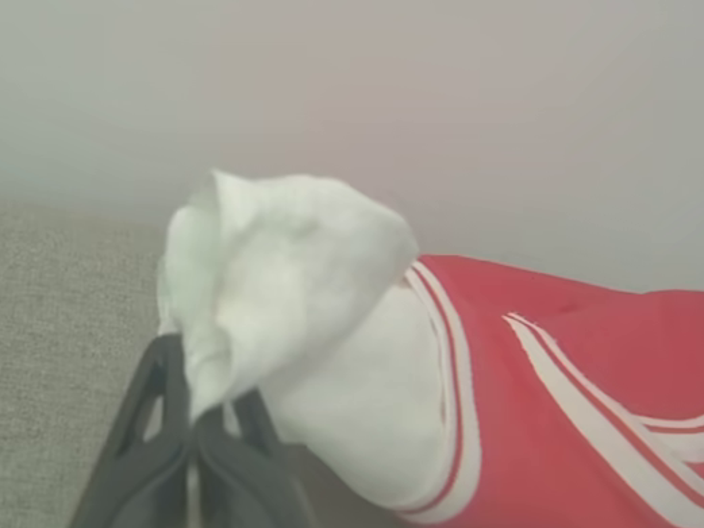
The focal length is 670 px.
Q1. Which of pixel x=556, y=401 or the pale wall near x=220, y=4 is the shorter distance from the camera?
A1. Pixel x=556, y=401.

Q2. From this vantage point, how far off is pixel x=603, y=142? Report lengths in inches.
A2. 20 inches.

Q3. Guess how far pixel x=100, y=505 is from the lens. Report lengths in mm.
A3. 65 millimetres.

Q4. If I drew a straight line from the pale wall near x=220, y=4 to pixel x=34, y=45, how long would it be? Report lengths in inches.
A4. 5 inches.

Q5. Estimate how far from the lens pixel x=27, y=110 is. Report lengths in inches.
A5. 16 inches.

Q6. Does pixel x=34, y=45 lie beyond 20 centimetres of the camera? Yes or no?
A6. Yes.

